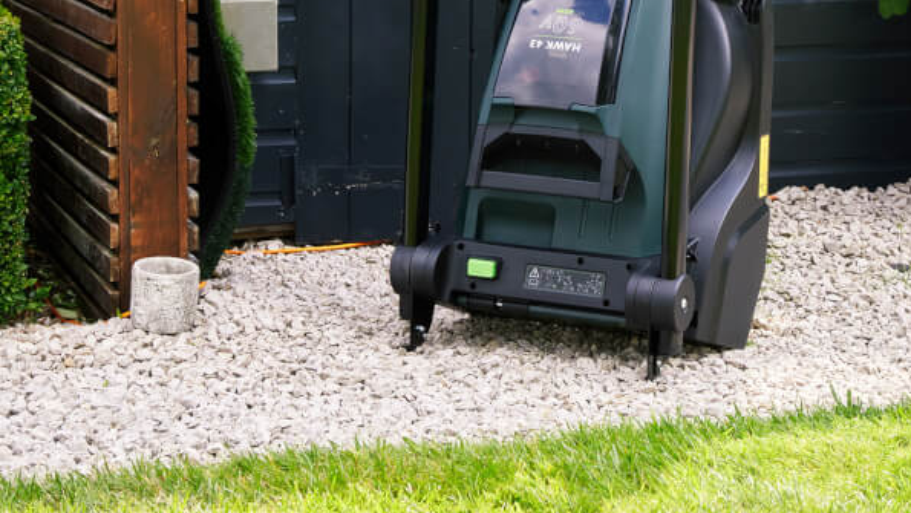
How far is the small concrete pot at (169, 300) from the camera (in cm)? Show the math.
Edges: (164, 256), (165, 335)
Actual size ~ 16.3 cm
Size in the image = sqrt((165 - 164)**2 + (335 - 256)**2) = 79 px
Focal length ~ 3310 px
Distance from the camera = focal length * actual size / size in the image = 3310 * 16.3 / 79 = 682.9 cm
